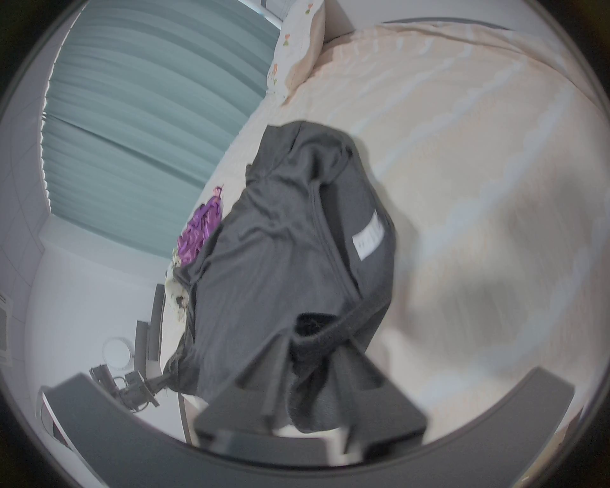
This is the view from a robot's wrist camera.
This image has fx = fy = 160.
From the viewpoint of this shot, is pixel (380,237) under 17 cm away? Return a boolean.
True

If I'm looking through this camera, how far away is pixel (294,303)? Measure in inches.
Estimated at 5.9 in.

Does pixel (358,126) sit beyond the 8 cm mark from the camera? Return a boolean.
True

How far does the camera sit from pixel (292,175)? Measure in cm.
It's about 20.9 cm away.

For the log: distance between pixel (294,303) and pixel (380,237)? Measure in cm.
About 9.5 cm apart.

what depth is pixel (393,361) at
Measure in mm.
I'd say 80 mm.

